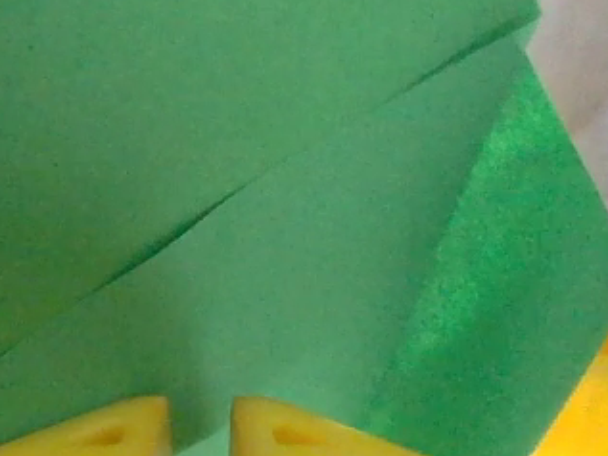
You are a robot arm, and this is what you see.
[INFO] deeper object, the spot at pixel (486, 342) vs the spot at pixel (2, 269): the spot at pixel (486, 342)
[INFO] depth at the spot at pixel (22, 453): 0.07 m
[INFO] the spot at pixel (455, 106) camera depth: 0.12 m
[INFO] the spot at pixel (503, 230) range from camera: 0.13 m
